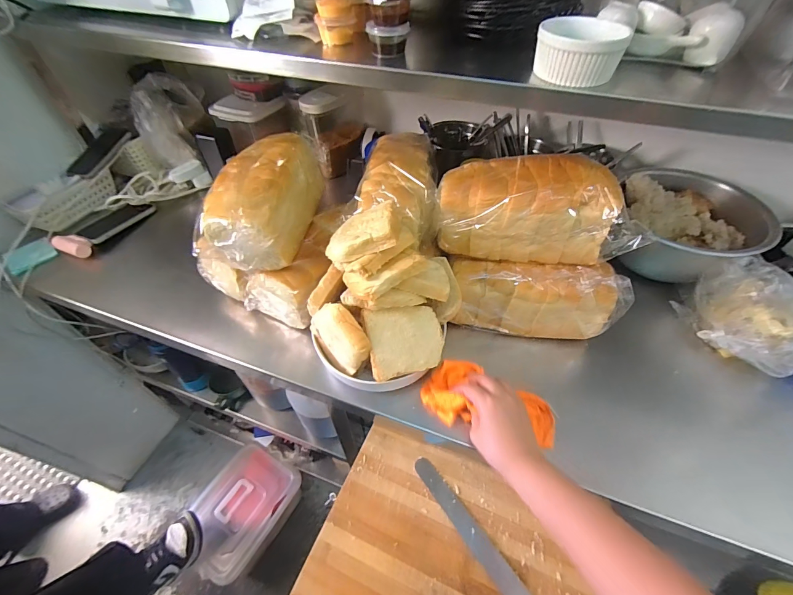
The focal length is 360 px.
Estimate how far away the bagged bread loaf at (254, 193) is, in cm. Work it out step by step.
Opposite edges: (271, 134), (271, 271)
True span ≈ 20.4 cm
Span in the image = 271 − 134 = 137 px
Depth = focal length × true span ÷ span in the image = 360 × 20.4 ÷ 137 = 53.6 cm
